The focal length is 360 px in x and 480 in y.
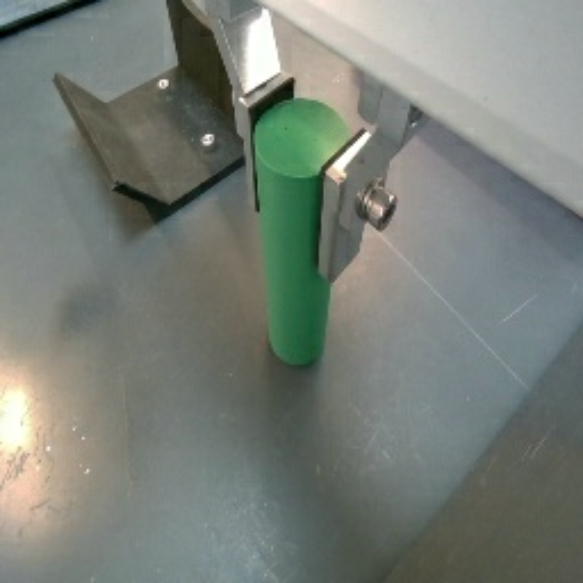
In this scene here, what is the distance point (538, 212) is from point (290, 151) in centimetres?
20.5

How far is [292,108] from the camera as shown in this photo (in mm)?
132

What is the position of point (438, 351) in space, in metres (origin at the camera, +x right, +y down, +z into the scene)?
(0.084, 0.025, 0.195)

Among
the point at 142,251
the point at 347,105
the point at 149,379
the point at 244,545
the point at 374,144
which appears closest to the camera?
the point at 374,144

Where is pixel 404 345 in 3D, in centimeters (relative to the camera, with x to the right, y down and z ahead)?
(6.6, 2.2, 19.8)

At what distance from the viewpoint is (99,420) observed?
18.4cm

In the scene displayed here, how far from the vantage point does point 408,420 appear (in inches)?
7.04

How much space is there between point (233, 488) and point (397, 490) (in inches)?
3.02

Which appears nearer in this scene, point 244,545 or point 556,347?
point 244,545

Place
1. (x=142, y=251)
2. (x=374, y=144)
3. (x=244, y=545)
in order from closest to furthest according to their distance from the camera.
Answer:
(x=374, y=144) → (x=244, y=545) → (x=142, y=251)

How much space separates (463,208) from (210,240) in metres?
0.17

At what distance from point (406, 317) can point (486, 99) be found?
0.493ft

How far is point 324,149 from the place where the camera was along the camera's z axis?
0.12 m

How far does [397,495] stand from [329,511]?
0.106 ft

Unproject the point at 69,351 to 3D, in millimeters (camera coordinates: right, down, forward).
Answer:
(-124, 26, 202)

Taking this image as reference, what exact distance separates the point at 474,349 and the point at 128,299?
203 millimetres

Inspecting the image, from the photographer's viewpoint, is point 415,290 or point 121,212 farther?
point 121,212

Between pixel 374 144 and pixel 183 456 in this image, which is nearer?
pixel 374 144

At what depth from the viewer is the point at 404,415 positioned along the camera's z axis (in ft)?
0.59

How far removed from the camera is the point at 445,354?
19.4 cm

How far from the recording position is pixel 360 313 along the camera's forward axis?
208mm

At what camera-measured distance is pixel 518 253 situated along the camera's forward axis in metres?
0.22

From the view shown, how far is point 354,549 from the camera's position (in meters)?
0.15
